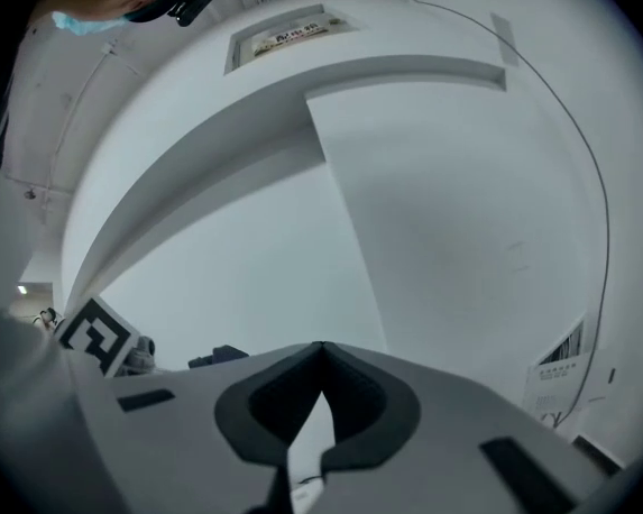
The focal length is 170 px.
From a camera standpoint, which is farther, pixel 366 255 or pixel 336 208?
pixel 336 208

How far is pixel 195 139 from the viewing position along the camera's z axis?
13.68 inches

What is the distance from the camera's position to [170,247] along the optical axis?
0.508m

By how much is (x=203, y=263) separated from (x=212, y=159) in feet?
1.088

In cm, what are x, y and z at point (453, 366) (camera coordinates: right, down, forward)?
(25.7, 21.2, 24.3)

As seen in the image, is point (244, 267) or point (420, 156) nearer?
point (420, 156)

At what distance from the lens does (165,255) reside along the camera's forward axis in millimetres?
511

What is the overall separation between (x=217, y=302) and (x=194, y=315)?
12.4 cm

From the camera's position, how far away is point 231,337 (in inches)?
17.36

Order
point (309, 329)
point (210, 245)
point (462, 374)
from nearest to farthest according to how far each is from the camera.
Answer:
1. point (462, 374)
2. point (309, 329)
3. point (210, 245)

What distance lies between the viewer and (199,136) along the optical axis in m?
0.342

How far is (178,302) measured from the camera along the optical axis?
0.488 metres

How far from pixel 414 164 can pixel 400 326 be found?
0.303m

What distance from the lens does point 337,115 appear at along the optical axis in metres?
0.308

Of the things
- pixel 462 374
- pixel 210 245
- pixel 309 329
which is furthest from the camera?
pixel 210 245

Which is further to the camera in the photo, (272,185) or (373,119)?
(272,185)

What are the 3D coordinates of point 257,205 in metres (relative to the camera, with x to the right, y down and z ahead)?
(-0.179, -0.143, 0.448)

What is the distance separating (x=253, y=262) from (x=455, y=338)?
49.4 centimetres

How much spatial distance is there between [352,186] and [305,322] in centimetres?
32.7

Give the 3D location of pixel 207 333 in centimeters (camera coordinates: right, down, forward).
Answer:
(-37.0, 24.7, 45.9)

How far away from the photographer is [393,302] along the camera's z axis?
27.2cm

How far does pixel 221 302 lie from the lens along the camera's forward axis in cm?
45.2

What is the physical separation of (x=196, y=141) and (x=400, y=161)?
51.9 centimetres
